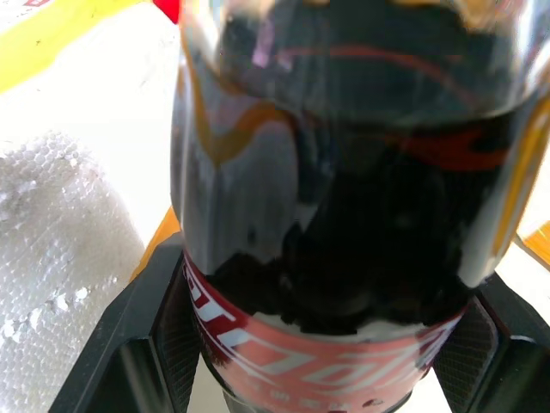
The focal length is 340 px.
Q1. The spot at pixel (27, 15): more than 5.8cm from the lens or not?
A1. Yes

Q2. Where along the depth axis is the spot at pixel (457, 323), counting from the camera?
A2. Approx. 6.8cm

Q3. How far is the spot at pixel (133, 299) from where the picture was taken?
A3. Approx. 6.4cm

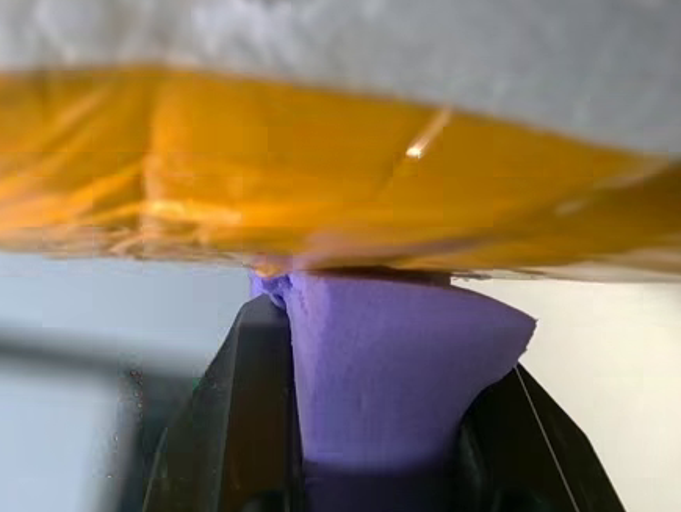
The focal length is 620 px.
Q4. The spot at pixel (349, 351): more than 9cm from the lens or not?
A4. No

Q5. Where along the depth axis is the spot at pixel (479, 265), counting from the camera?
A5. Approx. 6.2cm

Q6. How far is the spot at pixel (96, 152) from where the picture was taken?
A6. Approx. 5.2cm

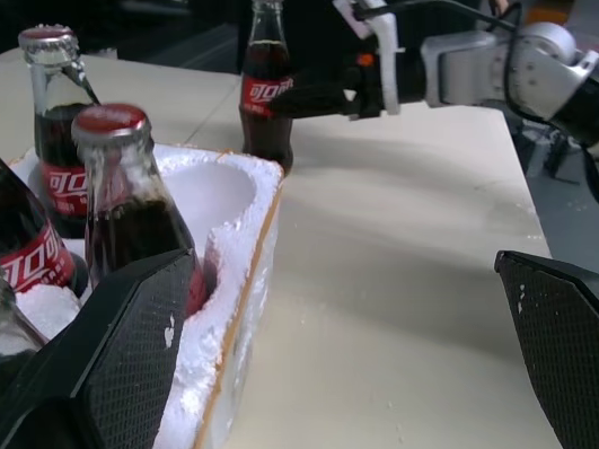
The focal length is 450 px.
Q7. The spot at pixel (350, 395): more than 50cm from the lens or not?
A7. No

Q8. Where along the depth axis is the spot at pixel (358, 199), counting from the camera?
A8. Approx. 44.6cm

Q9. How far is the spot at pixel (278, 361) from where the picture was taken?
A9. Approx. 29.2cm

